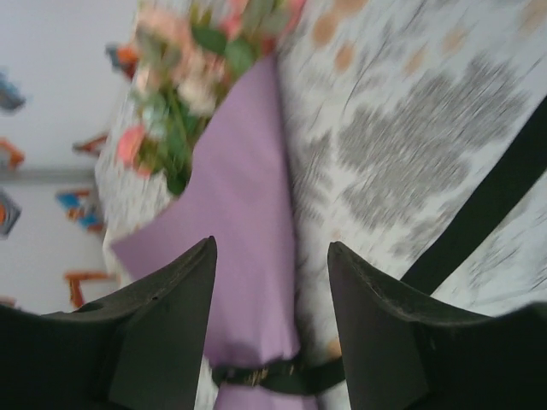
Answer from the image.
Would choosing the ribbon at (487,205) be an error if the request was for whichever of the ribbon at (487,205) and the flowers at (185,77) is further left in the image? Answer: Yes
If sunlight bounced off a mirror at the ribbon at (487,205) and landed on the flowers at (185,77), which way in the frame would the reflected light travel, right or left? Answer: Left
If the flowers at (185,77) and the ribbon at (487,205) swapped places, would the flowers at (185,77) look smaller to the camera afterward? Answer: No
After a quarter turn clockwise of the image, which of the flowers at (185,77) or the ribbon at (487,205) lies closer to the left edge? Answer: The ribbon
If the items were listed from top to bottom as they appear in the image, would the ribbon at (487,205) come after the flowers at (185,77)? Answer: Yes
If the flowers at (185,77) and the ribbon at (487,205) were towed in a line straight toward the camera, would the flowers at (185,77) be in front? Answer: No
